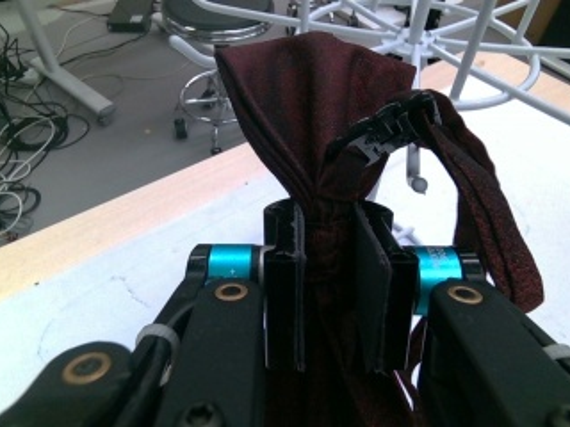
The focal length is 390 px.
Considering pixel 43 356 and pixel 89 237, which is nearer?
pixel 43 356

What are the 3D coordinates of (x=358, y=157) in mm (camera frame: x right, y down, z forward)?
(20, -15, 102)

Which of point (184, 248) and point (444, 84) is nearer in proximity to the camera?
point (184, 248)

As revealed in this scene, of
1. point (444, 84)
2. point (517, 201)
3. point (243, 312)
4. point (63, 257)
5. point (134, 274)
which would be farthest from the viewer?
point (444, 84)

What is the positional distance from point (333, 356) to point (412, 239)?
27.3 cm

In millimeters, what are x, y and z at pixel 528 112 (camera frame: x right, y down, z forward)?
(305, -126, 480)

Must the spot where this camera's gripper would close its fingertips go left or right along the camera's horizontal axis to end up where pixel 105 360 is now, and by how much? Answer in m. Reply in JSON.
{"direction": "left", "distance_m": 0.037}

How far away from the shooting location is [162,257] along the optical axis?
329 mm

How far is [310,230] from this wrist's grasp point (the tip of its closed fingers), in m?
0.010

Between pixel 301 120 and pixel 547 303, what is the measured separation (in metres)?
0.308

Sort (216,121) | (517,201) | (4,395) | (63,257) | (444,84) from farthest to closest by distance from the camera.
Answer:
(216,121) > (444,84) > (517,201) > (63,257) > (4,395)

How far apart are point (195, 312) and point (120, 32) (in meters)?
2.160

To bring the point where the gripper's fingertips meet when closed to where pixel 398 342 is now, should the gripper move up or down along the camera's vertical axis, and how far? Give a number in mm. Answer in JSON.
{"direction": "down", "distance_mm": 20}

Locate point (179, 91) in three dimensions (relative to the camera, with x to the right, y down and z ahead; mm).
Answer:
(-432, -498, 1578)

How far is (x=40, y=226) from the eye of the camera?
1.134 m

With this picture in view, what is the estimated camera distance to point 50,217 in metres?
1.157

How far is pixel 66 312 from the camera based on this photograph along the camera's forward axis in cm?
29.5

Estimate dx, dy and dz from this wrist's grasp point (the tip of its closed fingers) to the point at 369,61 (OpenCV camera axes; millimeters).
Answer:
(17, -56, 10)

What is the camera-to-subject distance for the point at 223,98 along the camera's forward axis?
1.354 m

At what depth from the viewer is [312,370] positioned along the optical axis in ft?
0.318

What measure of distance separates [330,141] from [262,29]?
3.481ft

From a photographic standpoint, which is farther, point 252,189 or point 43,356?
point 252,189

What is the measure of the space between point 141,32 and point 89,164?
91.7 centimetres

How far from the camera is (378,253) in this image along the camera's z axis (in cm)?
8.3

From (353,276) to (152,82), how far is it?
171.2 cm

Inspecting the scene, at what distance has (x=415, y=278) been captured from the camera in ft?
0.260

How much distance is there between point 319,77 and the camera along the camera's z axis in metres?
0.114
